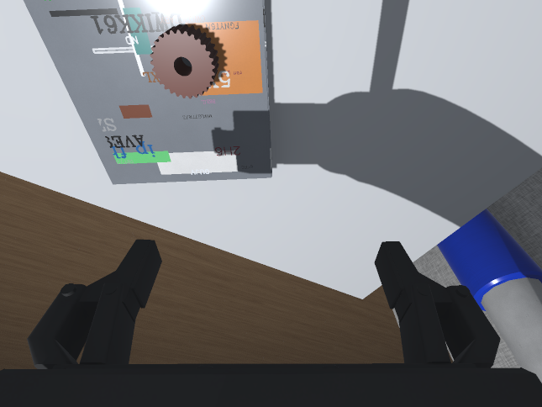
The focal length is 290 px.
**In terms of distance from the camera, does the gear near column 177, row 68 exceed the point at column 378, row 295?
A) No
B) Yes**
A

**Of the book near column 129, row 96 and the point at column 313, row 234, which sits deeper in the scene?
A) the point at column 313, row 234
B) the book near column 129, row 96**
A

**How far back from the lens is the point at column 433, row 56?
A) 20.7 cm
B) 10.9 cm**
A

**The point at column 534, row 366 or the point at column 309, row 92: which one is farther away from the camera?
A) the point at column 309, row 92
B) the point at column 534, row 366**
B

**Say the depth of the point at column 372, row 90.
A) 38.2 cm
B) 12.8 cm
C) 22.1 cm
D) 7.4 cm**
C

**How far would I have to move to get from the book near column 129, row 96 to the gear near column 177, row 68 in a straight line?
A) 8.6 cm
B) 4.9 cm**
B

**Range to the point at column 42, row 264?
A) 152.1 cm
B) 44.4 cm
C) 82.2 cm**
A

